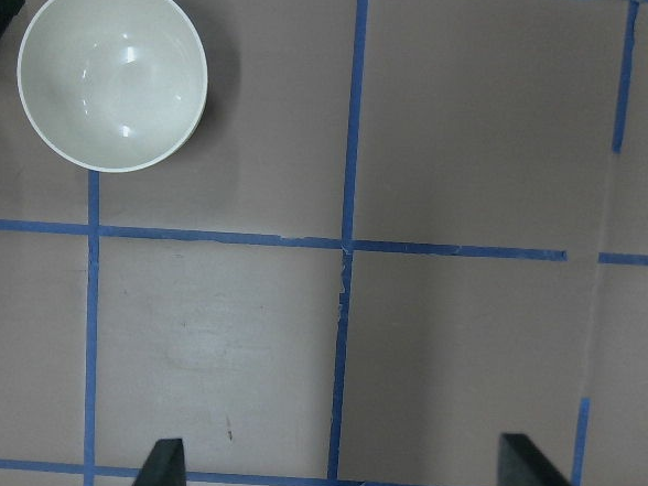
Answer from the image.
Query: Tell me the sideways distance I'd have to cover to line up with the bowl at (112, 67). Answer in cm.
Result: 18.4 cm left
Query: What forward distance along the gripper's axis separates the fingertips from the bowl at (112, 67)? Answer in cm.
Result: approximately 33.0 cm
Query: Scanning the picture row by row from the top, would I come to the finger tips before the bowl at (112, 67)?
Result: no
